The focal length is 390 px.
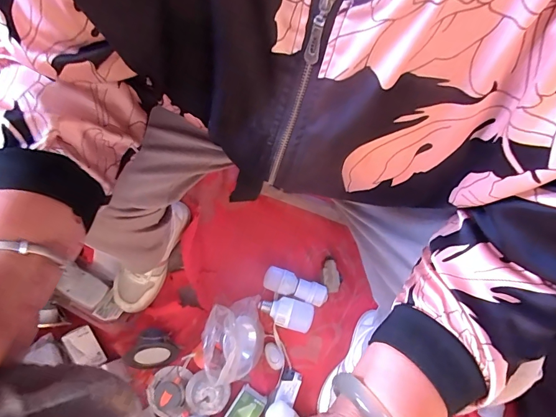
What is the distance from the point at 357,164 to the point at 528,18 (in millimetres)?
137

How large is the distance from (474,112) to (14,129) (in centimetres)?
29.2

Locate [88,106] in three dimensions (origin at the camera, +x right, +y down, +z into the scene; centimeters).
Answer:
(-14.4, -7.6, 30.1)

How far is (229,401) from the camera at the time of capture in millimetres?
709

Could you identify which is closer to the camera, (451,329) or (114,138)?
(451,329)

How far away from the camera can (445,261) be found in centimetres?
28.5

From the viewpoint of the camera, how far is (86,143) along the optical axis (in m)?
0.290

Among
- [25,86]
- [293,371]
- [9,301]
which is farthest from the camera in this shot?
[293,371]

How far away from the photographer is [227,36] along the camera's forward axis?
0.234m

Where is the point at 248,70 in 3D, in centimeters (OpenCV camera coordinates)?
(-1.8, -8.5, 25.0)

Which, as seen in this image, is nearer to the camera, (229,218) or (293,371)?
(293,371)

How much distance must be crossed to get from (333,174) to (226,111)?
3.68 inches

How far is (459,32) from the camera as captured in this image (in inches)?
7.82

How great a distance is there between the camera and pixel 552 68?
17.9 cm

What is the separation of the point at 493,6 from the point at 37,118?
27.3 centimetres

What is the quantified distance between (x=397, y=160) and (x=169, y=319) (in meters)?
0.615

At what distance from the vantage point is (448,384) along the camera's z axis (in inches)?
9.21

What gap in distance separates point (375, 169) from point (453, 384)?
157mm

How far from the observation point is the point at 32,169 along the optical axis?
260 millimetres

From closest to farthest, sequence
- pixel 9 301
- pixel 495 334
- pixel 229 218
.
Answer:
pixel 9 301 < pixel 495 334 < pixel 229 218

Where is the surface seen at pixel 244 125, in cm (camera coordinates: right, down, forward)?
(-2.4, -5.7, 27.9)

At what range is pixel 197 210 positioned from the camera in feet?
2.654

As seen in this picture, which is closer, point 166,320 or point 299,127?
point 299,127
